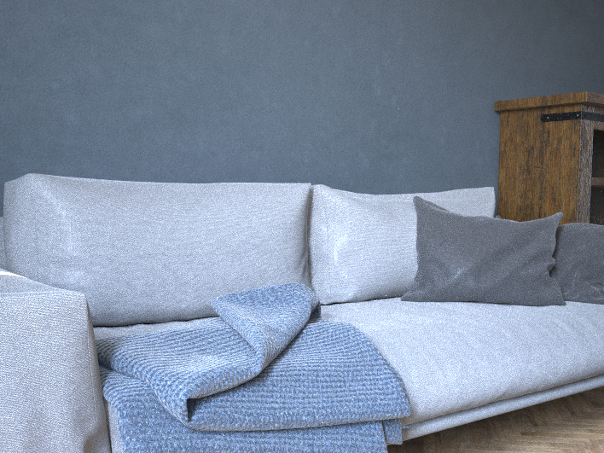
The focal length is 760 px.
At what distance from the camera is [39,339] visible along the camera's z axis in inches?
49.3

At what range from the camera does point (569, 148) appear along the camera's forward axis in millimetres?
2993

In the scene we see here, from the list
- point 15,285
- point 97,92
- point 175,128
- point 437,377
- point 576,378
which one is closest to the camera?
point 15,285

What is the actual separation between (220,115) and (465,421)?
125 centimetres

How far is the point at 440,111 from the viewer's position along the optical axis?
308 centimetres

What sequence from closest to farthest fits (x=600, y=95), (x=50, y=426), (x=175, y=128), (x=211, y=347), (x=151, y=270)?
(x=50, y=426) → (x=211, y=347) → (x=151, y=270) → (x=175, y=128) → (x=600, y=95)

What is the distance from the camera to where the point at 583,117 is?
2951mm

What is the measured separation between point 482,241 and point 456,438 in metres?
0.62

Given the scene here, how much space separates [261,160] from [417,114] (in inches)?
30.1

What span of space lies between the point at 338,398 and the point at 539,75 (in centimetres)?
242

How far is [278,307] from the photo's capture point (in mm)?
1792

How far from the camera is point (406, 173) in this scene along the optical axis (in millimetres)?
2978

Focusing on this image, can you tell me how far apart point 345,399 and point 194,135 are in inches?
46.5

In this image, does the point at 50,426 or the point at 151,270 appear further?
the point at 151,270

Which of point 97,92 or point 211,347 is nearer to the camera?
point 211,347

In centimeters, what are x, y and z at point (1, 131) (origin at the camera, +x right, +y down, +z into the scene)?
(-80, -25, 208)

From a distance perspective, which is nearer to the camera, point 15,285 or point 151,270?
point 15,285

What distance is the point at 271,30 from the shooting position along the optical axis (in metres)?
2.58

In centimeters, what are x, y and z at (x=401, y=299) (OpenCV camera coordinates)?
(32, 23, 240)

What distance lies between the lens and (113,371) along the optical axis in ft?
4.77

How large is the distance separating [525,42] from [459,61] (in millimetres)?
460

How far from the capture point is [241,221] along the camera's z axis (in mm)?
2097

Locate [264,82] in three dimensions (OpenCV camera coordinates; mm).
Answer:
(-125, -481, 2565)
